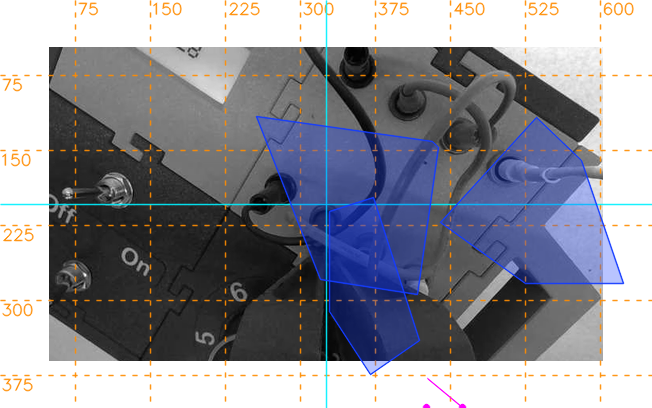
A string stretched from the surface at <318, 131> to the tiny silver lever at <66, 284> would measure six inches.
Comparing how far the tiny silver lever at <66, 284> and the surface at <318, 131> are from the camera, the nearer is the surface at <318, 131>.
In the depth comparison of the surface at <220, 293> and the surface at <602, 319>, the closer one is the surface at <220, 293>.
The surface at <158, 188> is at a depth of six inches.
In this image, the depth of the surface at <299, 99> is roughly five inches.
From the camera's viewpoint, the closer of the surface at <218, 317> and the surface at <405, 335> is the surface at <405, 335>.
